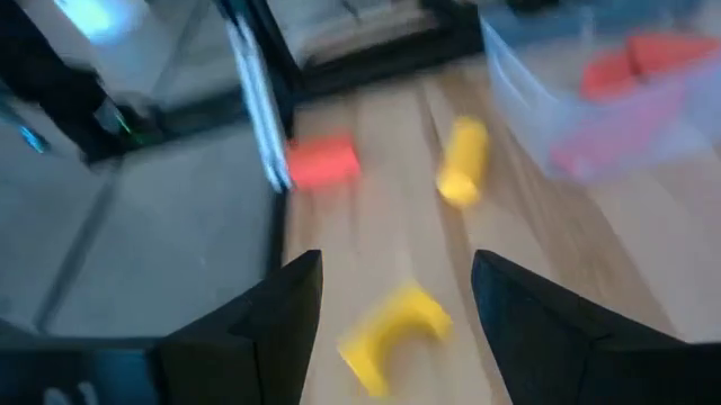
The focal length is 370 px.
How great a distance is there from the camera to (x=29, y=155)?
7.561ft

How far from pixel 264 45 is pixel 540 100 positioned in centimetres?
25.9

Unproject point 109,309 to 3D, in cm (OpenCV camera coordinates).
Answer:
(-93.2, 38.6, 132.0)

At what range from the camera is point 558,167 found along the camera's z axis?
266 millimetres

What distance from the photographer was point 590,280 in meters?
0.215

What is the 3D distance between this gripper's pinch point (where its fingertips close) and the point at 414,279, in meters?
0.143

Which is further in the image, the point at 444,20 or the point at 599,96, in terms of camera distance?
the point at 444,20

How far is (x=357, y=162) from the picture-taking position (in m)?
0.322

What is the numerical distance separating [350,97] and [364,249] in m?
0.189

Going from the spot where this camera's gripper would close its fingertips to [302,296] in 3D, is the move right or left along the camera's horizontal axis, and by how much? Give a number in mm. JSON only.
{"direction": "left", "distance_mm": 24}

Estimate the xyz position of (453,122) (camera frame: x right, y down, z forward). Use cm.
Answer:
(7.9, -7.3, 32.4)

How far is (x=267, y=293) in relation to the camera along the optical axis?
0.076m

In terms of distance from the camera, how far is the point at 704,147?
0.800 ft

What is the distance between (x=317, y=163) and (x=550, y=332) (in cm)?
27.2

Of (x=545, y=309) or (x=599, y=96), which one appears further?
(x=599, y=96)

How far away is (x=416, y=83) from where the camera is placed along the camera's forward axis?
1.221 ft

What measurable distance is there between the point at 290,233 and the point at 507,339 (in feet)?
0.771

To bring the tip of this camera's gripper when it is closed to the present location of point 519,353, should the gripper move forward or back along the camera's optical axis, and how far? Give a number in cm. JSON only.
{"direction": "back", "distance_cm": 3.0}

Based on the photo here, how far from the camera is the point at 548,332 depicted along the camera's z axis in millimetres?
69

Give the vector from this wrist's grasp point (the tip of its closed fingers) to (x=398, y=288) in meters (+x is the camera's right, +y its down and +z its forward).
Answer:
(0.012, 0.038, 0.137)

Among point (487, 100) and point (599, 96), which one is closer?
point (599, 96)

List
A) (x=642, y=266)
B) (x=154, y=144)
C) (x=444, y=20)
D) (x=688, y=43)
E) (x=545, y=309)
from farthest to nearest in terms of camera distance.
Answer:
(x=154, y=144), (x=444, y=20), (x=688, y=43), (x=642, y=266), (x=545, y=309)

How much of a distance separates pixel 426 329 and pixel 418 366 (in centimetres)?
2.2

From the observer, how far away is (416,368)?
0.213m

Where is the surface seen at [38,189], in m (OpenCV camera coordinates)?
(-1.837, -0.084, 2.034)

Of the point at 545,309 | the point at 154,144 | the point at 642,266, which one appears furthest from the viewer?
the point at 154,144

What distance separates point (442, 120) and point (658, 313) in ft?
0.688
